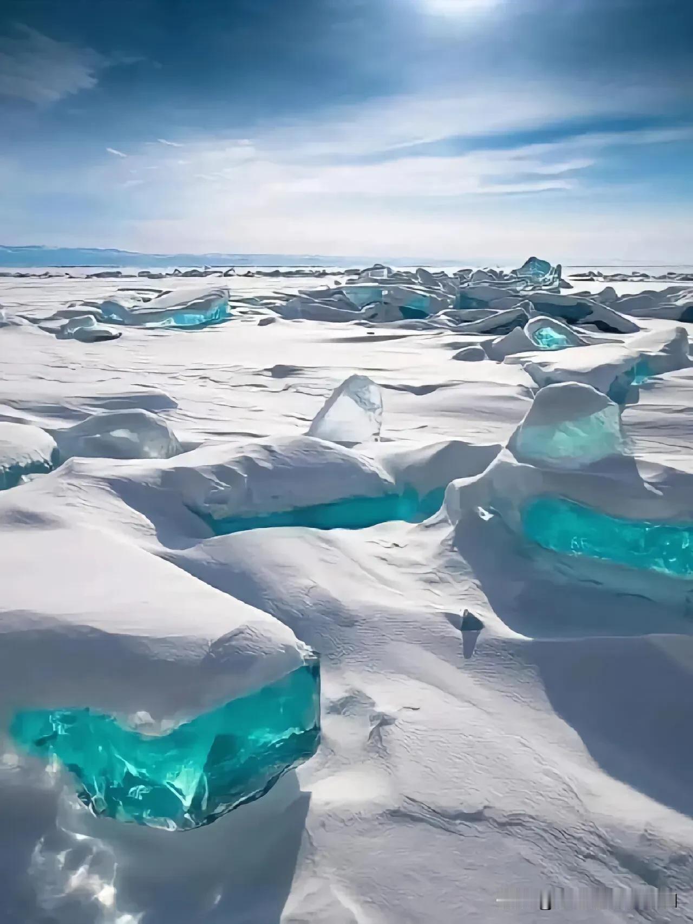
[INFO] the ice shard seen at <183, 752> depth estimate: 1.56 m
[INFO] the spot at <527, 532> depth estimate: 2.23 m
[INFO] the spot at <423, 676> depth estimate: 1.83 m
[INFO] the spot at <170, 791> depth estimate: 1.55 m
[INFO] the spot at <410, 775> depth estimate: 1.64 m
[INFO] Euclidean distance the spot at <170, 791> to the ice shard seen at <183, 752>: 0.07 m
